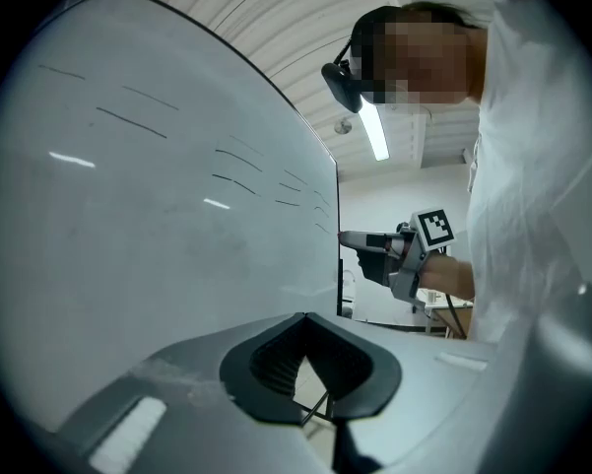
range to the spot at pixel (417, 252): 18.6 cm
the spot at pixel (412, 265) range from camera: 18.8 cm
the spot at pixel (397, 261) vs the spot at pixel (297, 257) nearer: the spot at pixel (397, 261)
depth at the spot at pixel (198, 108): 17.2 cm
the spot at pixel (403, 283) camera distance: 19.8 cm
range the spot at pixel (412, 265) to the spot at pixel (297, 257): 26.9 cm
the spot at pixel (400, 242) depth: 21.0 cm
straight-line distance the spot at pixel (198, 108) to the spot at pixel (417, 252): 41.7 cm
